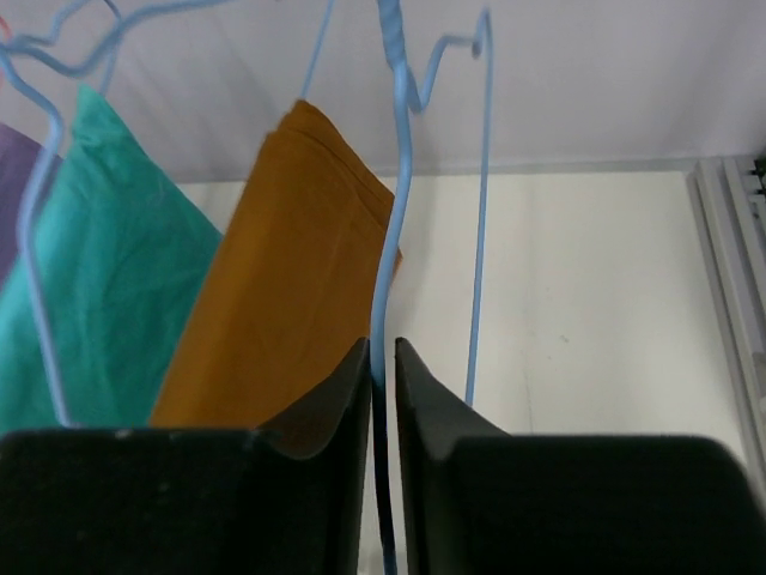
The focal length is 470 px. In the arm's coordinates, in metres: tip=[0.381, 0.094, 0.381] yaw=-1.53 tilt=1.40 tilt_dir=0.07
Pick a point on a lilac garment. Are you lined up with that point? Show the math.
Lilac garment: at (19, 150)
Where the gripper would land if it went straight down: (458, 484)
Offset right in the image ≈ -0.311 m
Offset up in the image ≈ 0.221 m
Image right, in the arm's axes = (cos(yaw), sin(yaw)) = (cos(-1.53), sin(-1.53)) = (0.041, -0.999)
Image up, in the arm's axes = (-sin(yaw), cos(yaw)) = (0.999, 0.041)
Move = offset right * image right + offset up * image up = -0.311 * (0.041, -0.999) + 0.221 * (0.999, 0.041) = (0.208, 0.320) m
Goal = tip + move = (0.381, 0.094) + (0.208, 0.320) = (0.589, 0.414) m
Distance to move = sqrt(0.208^2 + 0.320^2) = 0.382 m
Lined up (within 0.02 m)? 0.382 >= 0.02, so no
